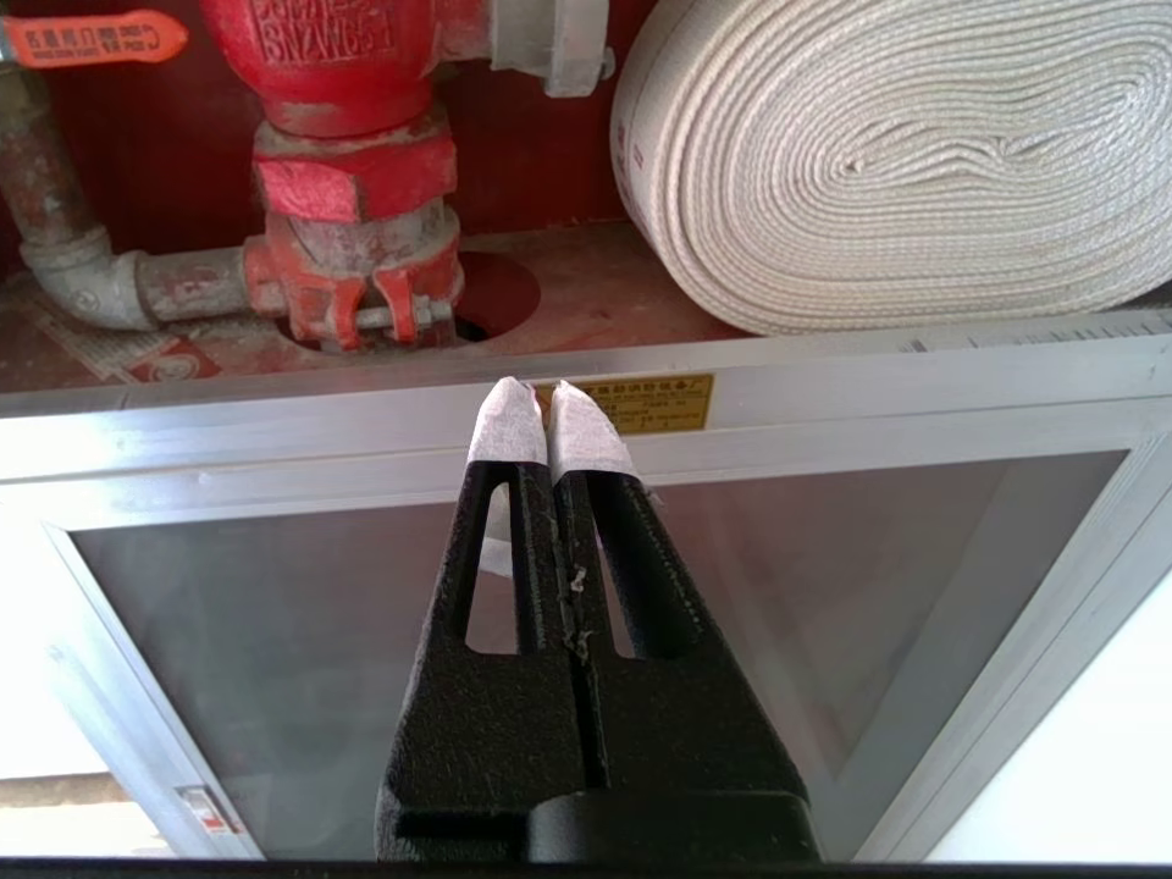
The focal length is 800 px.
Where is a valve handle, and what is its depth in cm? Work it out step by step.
Position in the image: (78, 40)
Endpoints: (9, 43), (188, 34)
Apparent span = √((188 − 9)² + (43 − 34)²) = 179 px
True span ≈ 7.1 cm
Distance from the camera = focal length × true span ÷ apparent span = 800 × 7.1 ÷ 179 = 31.7 cm
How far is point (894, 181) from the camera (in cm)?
34.3
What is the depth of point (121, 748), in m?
0.56
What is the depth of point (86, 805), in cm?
102.5
